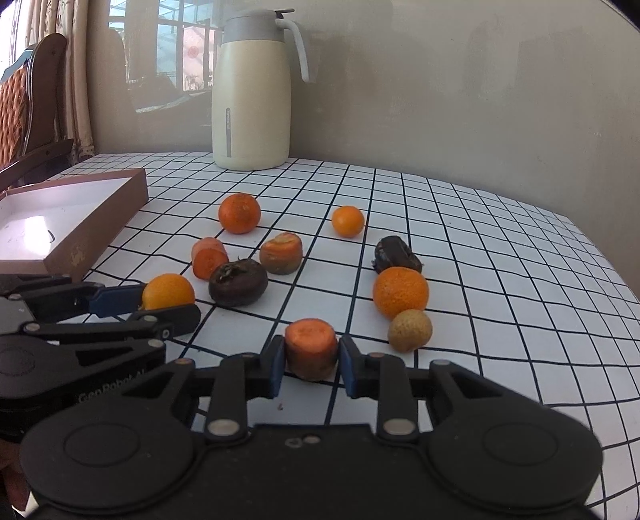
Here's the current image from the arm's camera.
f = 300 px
Prompt: Excluding the object nearer the left edge of the view, which one remains, the orange at column 401, row 289 or the dark fruit at column 239, row 282?
Response: The orange

Prompt: Suppose the orange at column 401, row 289 and the dark fruit at column 239, row 282 swapped spots. In the image, which side of the orange at column 401, row 289 would the dark fruit at column 239, row 282 then be on: right or left?
Response: Right

